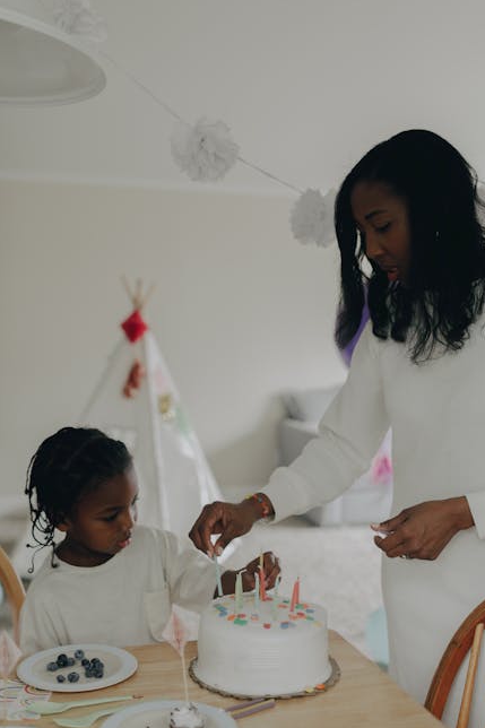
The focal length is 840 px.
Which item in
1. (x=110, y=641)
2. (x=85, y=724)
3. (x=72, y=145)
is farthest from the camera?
(x=72, y=145)

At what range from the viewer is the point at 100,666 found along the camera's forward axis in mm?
1249

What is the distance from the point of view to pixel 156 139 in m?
4.81

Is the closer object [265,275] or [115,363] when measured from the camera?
[115,363]

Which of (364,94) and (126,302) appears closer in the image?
(364,94)

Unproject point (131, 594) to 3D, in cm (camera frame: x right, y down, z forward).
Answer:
(-21, 44, 160)

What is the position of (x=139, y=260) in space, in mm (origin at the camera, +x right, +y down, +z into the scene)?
(-702, -706, 5693)

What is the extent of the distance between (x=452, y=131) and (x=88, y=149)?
213 cm

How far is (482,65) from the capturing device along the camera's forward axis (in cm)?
369

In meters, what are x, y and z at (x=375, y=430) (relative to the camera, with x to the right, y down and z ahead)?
(0.25, 0.13, 1.60)

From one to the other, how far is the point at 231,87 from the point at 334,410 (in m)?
2.74

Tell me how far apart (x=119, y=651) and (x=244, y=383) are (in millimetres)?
4614

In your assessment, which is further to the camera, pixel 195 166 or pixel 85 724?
pixel 195 166

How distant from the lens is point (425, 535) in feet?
4.09

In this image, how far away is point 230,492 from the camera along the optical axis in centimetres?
589

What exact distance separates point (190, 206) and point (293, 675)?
4.89m

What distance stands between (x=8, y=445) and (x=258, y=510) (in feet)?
14.2

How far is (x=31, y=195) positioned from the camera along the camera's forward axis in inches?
216

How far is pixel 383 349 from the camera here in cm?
149

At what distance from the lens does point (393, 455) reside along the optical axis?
4.85 feet

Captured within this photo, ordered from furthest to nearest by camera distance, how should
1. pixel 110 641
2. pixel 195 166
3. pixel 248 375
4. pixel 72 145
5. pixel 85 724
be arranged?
pixel 248 375, pixel 72 145, pixel 195 166, pixel 110 641, pixel 85 724

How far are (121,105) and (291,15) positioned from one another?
133cm

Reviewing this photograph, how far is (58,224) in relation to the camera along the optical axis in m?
5.54
